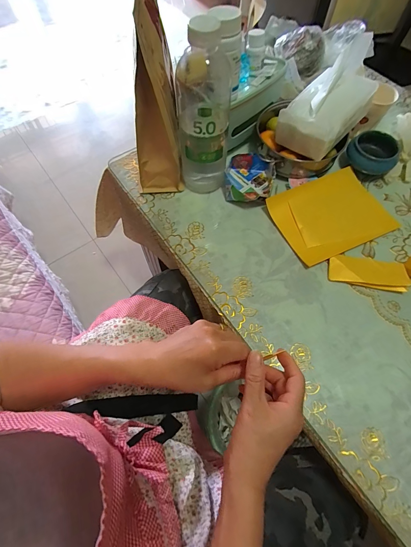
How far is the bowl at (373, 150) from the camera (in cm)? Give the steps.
Endpoints: (345, 153), (400, 153)
Physical size: about 10.4 cm
Size in pixels = 400 - 345 = 55 px
Focal length: about 280 px
Distance from the camera = focal length * physical size / size in pixels = 280 * 10.4 / 55 = 52.9 cm
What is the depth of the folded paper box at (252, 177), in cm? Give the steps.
Endpoints: (224, 176), (274, 176)
Physical size: about 9.3 cm
Size in pixels = 274 - 224 = 50 px
Distance from the camera = focal length * physical size / size in pixels = 280 * 9.3 / 50 = 52.1 cm
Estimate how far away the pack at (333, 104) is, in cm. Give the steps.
Endpoints: (275, 138), (372, 41)
Physical size: about 23.4 cm
Size in pixels = sqrt((372 - 275)^2 + (138 - 41)^2) = 137 px
Distance from the camera = focal length * physical size / size in pixels = 280 * 23.4 / 137 = 47.8 cm
